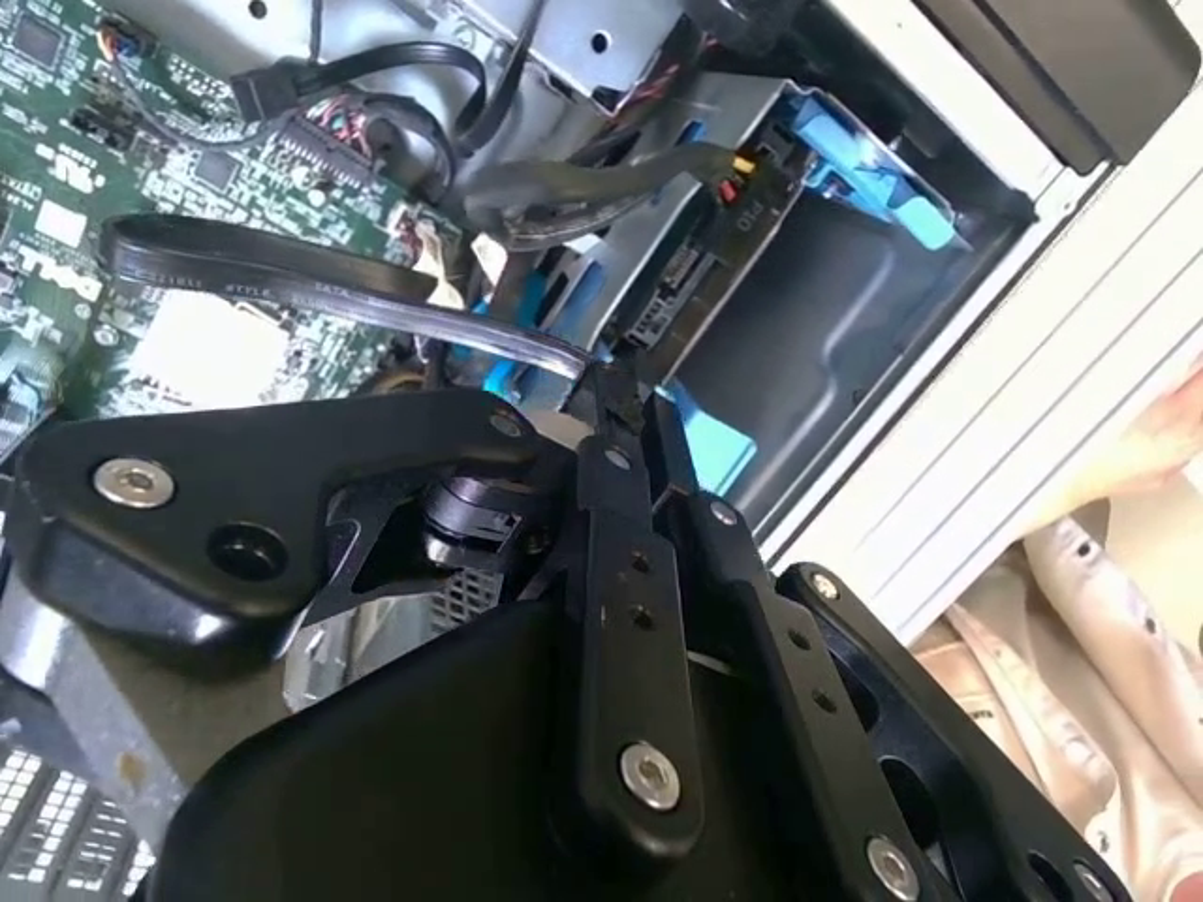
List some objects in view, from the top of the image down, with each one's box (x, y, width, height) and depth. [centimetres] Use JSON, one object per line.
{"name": "green circuit board", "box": [0, 0, 415, 447], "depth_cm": 25.2}
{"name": "black power cable", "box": [229, 0, 316, 156], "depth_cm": 23.5}
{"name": "black power cable", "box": [348, 94, 111, 113], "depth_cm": 25.9}
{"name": "black power cable", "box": [462, 143, 273, 83], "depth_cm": 12.8}
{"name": "black power cable", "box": [98, 214, 492, 166], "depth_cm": 12.5}

